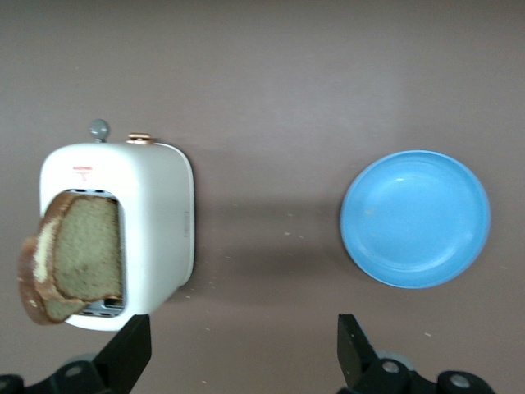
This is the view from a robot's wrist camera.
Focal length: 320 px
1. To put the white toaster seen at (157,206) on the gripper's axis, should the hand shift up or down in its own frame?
Up.
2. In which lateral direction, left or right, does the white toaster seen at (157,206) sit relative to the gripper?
Left.
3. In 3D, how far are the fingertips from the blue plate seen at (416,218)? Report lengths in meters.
0.376 m.
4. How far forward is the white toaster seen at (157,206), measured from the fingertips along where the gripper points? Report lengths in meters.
0.214 m.
